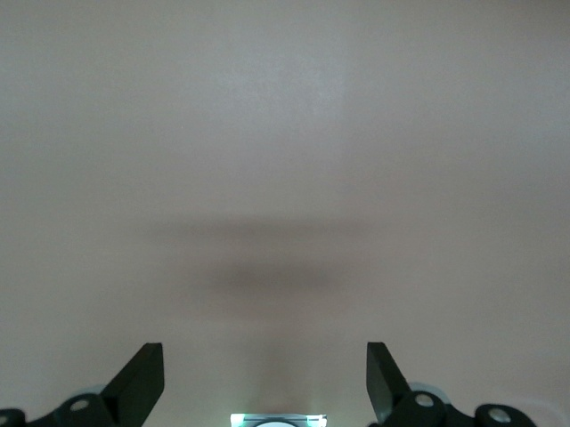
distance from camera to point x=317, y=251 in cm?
Approximately 62.9 cm.
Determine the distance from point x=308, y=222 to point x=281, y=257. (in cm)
Approximately 8.0 cm.
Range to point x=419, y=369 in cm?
Approximately 69.2 cm.
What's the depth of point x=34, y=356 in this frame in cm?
Approximately 65.5 cm.
